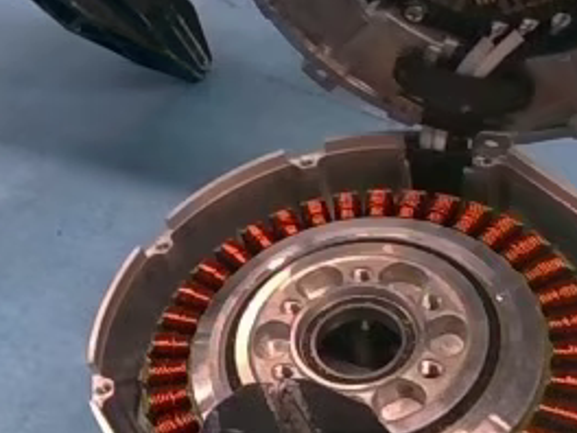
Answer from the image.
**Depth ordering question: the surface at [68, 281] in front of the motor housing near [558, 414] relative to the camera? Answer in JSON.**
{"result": false}

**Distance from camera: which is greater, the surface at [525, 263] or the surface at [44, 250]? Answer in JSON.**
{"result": "surface at [44, 250]"}

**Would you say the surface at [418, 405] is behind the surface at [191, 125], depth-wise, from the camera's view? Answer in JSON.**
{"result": false}

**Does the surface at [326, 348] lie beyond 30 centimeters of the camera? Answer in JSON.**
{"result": false}

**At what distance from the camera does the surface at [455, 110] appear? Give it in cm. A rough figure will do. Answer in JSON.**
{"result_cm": 17}

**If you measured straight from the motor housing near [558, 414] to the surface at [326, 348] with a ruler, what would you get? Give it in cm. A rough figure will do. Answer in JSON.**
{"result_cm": 4}

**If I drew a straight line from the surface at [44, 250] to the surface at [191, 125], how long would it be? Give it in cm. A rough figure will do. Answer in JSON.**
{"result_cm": 6}

